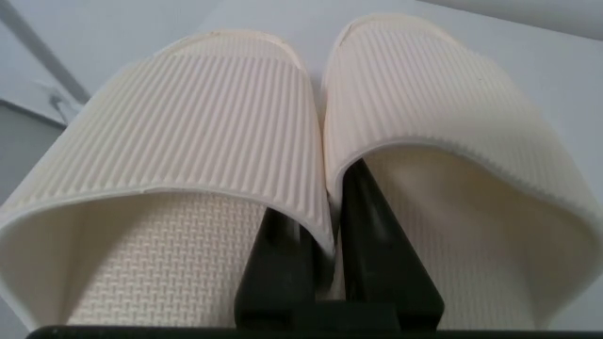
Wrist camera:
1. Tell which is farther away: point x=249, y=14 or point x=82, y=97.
point x=82, y=97
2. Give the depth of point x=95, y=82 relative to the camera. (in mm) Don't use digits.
five hundred ninety-nine millimetres
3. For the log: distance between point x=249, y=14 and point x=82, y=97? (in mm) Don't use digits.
five hundred twenty-five millimetres
